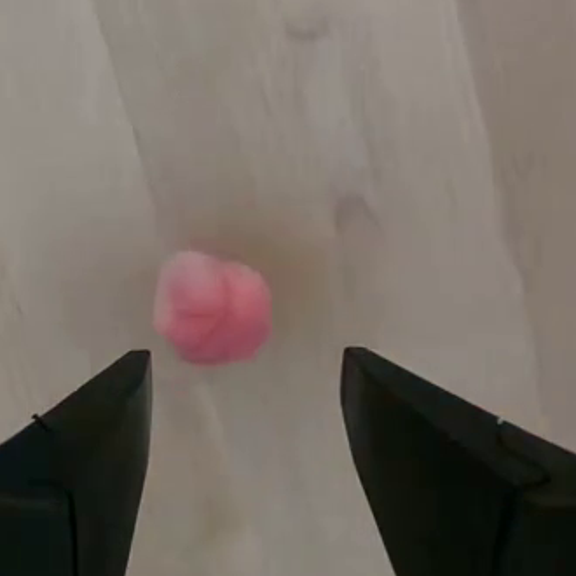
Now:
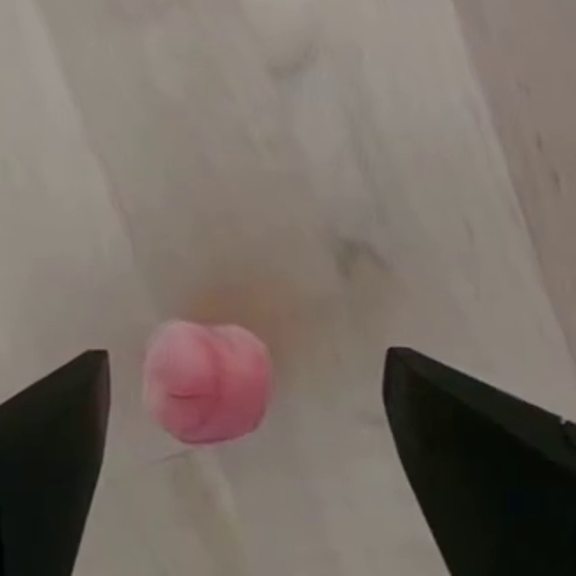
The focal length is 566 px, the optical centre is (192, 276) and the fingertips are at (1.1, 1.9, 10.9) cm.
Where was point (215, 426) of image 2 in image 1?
[216, 348]
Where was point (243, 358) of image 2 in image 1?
[249, 286]
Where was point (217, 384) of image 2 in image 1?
[224, 307]
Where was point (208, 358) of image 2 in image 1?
[219, 283]
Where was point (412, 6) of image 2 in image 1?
out of view
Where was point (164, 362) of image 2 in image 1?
[176, 285]
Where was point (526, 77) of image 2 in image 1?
[510, 66]
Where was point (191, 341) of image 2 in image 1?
[202, 268]
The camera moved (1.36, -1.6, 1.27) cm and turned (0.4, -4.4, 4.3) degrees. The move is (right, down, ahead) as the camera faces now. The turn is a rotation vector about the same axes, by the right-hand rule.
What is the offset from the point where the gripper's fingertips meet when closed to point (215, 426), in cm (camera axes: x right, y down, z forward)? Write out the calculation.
In image 1: (216, 348)
Lens distortion: small
Without the rotation = (216, 348) rotated by (-0.4, 4.4, -4.3) degrees = (265, 349)
Shift in y = 349 - 426 = -77 px
Pixels from centre = 349 - 276 = 73 px
Depth = (focal length * move down - pixels from centre * move ahead) / shift = (566 * (-1.6) - 73 * 1.27) / (-77) = (-905.6 - 92.71) / (-77) = -998.31 / (-77) = 13.0 cm
Right of the camera = (x - centre x) * depth / focal length = (215 - 192) * 13.0 / 566 = 0.5 cm
Down from the camera = (y - centre y) * depth / focal length = (426 - 276) * 13.0 / 566 = 3.4 cm
From the fingertips = (right, down, depth) - fingertips = (0.5, 3.4, 13.0) - (1.1, 1.9, 10.9) = (-0.6, 1.5, 2.1) cm
Between the fingers? no
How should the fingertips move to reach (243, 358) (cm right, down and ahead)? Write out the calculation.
In image 1: (249, 286)
Lens distortion: small
Without the rotation = (249, 286) rotated by (-0.4, 4.4, -4.3) degrees = (294, 284)
Shift in y = 284 - 358 = -74 px
Pixels from centre = 284 - 276 = 8 px
Depth = (focal length * move down - pixels from centre * move ahead) / shift = (566 * (-1.6) - 8 * 1.27) / (-74) = (-905.6 - 10.16) / (-74) = -915.76 / (-74) = 12.4 cm
Right of the camera = (x - centre x) * depth / focal length = (243 - 192) * 12.4 / 566 = 1.1 cm
Down from the camera = (y - centre y) * depth / focal length = (358 - 276) * 12.4 / 566 = 1.8 cm
From the fingertips = (right, down, depth) - fingertips = (1.1, 1.8, 12.4) - (1.1, 1.9, 10.9) = (0.0, -0.1, 1.5) cm
Between the fingers? maybe
